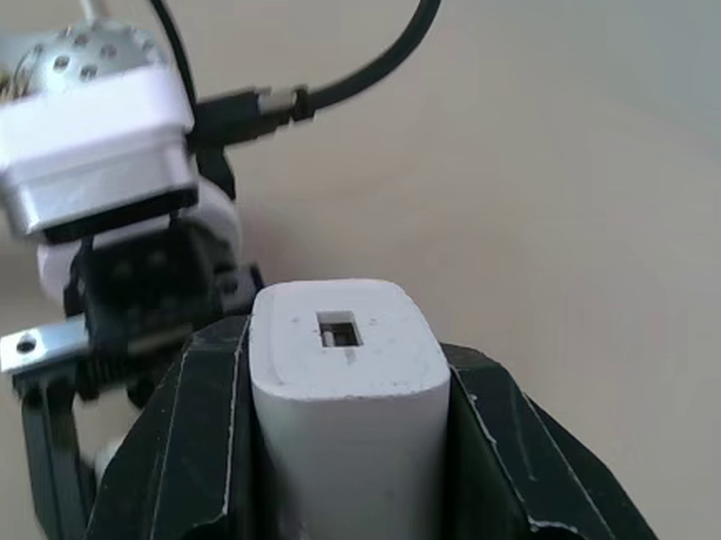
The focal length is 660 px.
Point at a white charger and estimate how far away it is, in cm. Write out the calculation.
Location: (346, 384)
Opposite edges: (268, 467), (442, 467)
Apparent span = 442 − 268 = 174 px
Actual span ≈ 1.9 cm
Depth = focal length × actual span / apparent span = 660 × 1.9 / 174 = 7.2 cm
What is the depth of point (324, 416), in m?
0.067
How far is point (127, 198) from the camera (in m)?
0.141
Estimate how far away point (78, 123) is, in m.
0.134
